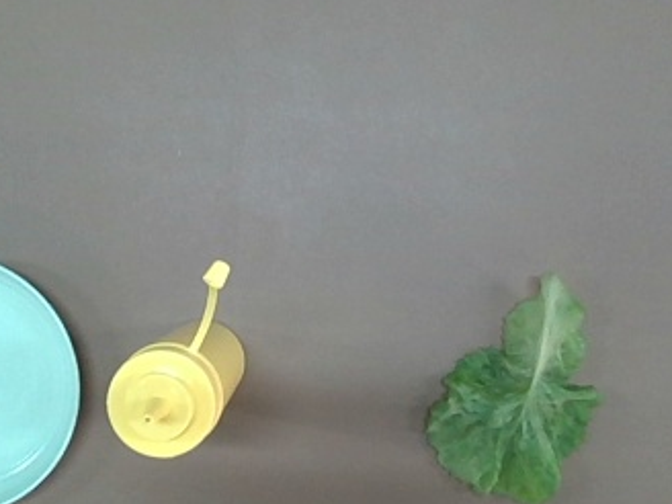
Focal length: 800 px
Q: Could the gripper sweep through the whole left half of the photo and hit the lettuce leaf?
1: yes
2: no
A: 2: no
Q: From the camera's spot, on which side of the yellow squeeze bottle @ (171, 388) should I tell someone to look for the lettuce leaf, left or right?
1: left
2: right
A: 2: right
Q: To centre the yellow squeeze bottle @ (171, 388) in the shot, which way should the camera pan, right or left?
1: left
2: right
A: 1: left
